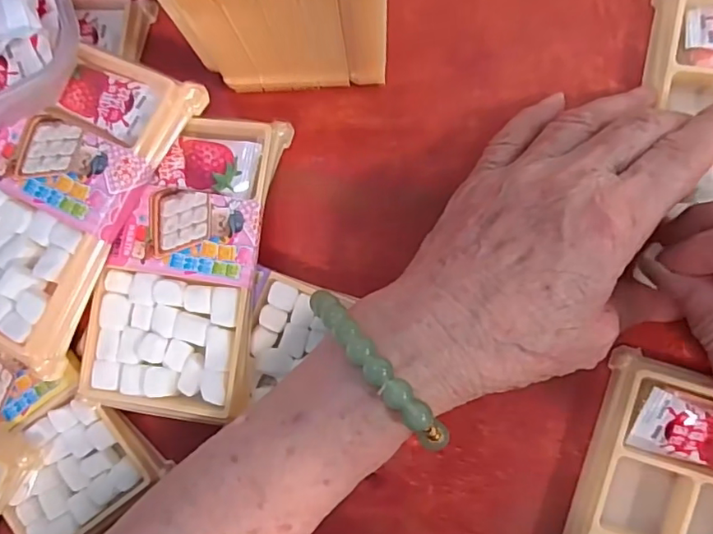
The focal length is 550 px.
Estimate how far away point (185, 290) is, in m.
0.23
